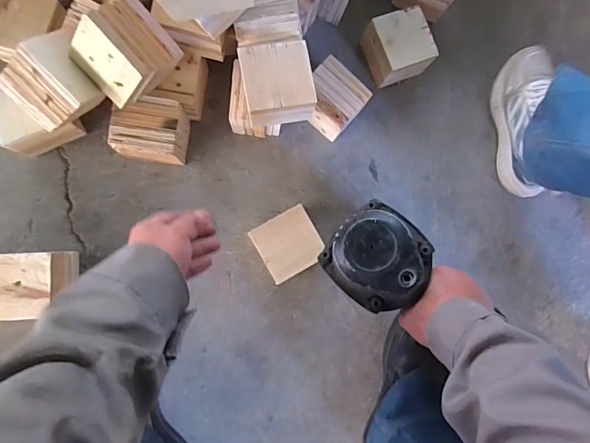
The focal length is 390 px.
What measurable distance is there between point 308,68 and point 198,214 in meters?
0.249

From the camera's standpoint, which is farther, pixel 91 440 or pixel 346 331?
pixel 346 331

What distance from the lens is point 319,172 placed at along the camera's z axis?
0.701m

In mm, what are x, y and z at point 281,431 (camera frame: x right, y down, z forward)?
(-21, 351, 663)

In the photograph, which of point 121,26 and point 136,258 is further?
point 121,26

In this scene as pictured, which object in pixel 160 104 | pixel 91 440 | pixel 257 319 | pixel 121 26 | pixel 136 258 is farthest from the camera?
pixel 257 319

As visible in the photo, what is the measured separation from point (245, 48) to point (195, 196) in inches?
10.36

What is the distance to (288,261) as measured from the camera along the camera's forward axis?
60.2 cm

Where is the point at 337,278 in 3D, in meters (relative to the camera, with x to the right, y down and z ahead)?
(0.050, 0.067, 0.461)

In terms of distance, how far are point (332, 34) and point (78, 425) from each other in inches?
27.12

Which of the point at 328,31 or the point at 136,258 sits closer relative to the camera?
the point at 136,258

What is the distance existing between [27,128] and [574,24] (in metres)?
1.016

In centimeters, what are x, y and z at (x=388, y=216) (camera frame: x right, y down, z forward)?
(9.9, -0.6, 41.1)

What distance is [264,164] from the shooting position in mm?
697

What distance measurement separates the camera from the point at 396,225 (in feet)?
1.333

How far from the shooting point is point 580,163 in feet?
1.576

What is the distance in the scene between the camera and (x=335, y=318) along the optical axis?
68.5 centimetres

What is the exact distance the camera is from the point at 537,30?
0.757 meters

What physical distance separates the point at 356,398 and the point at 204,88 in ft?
1.941

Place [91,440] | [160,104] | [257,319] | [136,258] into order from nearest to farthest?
1. [91,440]
2. [136,258]
3. [160,104]
4. [257,319]

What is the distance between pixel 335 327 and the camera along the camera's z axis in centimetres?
68.2

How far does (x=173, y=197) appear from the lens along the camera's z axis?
68.1 centimetres

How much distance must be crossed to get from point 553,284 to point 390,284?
0.520 m
